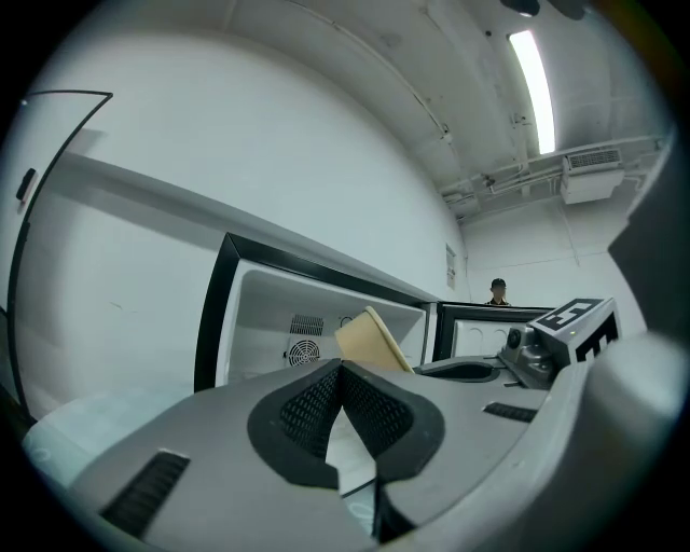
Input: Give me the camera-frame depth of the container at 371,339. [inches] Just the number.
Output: 5.5
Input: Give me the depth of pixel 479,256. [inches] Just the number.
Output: 87.3
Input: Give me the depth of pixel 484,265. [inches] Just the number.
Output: 83.4
